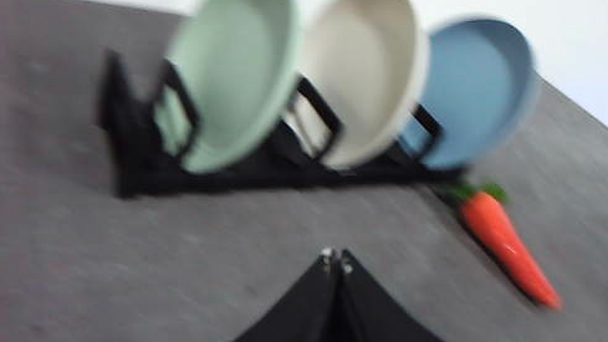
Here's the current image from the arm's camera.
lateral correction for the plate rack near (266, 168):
left
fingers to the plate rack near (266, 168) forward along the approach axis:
40.3 centimetres
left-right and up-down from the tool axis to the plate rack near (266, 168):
6.9 centimetres to the left, then 13.6 centimetres down
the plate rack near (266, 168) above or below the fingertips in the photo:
above
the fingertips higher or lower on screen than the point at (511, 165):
lower
